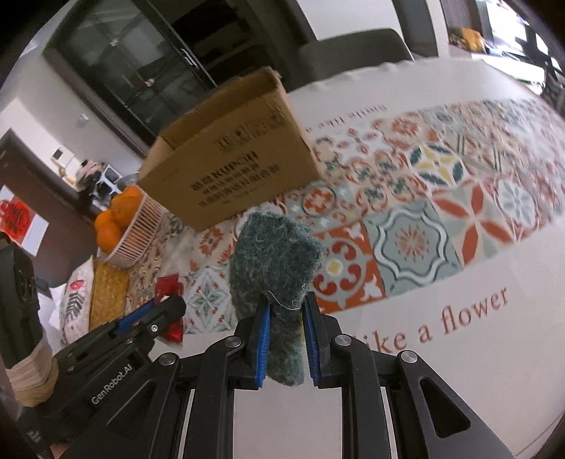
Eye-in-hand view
Which has more distance from the camera: pixel (x=422, y=177) or pixel (x=408, y=137)?
Answer: Pixel (x=408, y=137).
the depth at pixel (x=289, y=368)?
Answer: About 4.5 in from the camera.
What's the camera depth reading for pixel (x=442, y=123)?
Answer: It's roughly 10.2 in from the lens.
Let me check the distance from pixel (x=428, y=363) to pixel (x=422, y=177).
Answer: Close to 8.8 in.
